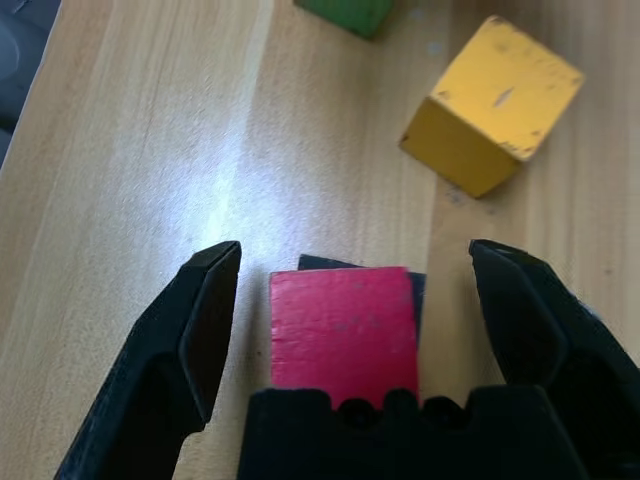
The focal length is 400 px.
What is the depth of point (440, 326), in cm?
14.6
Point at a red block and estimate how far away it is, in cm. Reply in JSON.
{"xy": [343, 325], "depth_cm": 10.6}
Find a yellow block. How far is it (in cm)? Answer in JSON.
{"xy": [498, 99], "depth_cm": 12.5}
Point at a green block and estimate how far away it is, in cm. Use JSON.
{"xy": [361, 17], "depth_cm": 16.2}
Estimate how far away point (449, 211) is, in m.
0.155
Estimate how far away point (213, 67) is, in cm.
16.5
